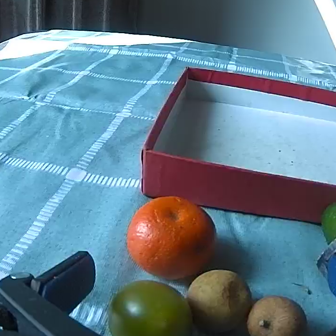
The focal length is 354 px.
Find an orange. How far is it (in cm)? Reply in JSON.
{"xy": [170, 237], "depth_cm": 16.4}
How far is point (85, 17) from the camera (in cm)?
107.7
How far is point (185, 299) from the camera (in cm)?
15.1
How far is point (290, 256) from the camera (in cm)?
20.1
